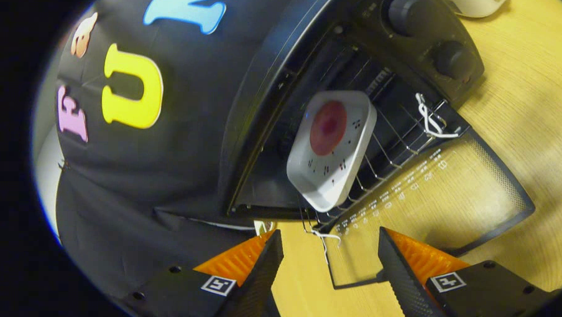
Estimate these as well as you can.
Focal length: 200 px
> Report the depth value at the white square plate @ (333,149). Answer in m. No need to be exact.
0.23
> Report the depth value at the spot at pixel (496,199). Answer in m. No need to be exact.
0.09
> Report the depth value at the spot at pixel (460,170). Answer in m. No need to be exact.
0.13
> Report the depth value at the spot at pixel (255,185). Answer in m. No need to be exact.
0.28
> Report the depth value at the spot at pixel (495,80). Answer in m. No need to be exact.
0.10
> Report the depth value at the spot at pixel (258,103). Answer in m. No need to be exact.
0.12
> Which is farther away in this picture, the spot at pixel (218,80) or the spot at pixel (382,254)?
spot at pixel (218,80)
> How far do you reckon the spot at pixel (382,254) is from the white square plate @ (333,149) (m)? No need to be exact.
0.15
